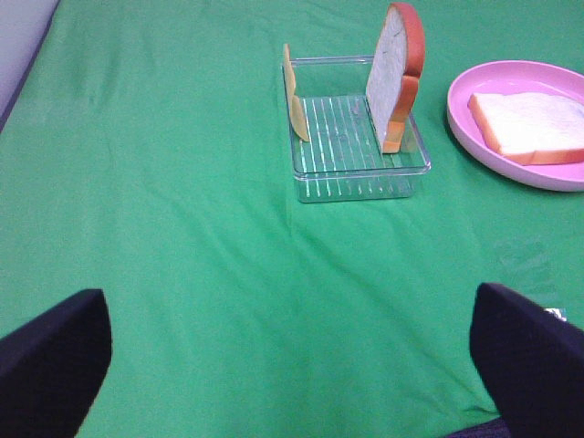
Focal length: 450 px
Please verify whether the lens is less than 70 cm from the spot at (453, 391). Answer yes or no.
yes
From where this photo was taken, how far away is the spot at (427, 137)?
About 52.7 cm.
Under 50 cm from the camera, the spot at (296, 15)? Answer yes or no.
no
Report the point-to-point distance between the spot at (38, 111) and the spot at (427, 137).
Estimated: 46.2 cm.
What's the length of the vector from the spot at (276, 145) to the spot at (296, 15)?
Best guess: 28.7 cm.
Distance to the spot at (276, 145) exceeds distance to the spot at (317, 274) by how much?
My estimate is 10.6 cm.
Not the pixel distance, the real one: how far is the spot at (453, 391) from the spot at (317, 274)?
roughly 14.1 cm
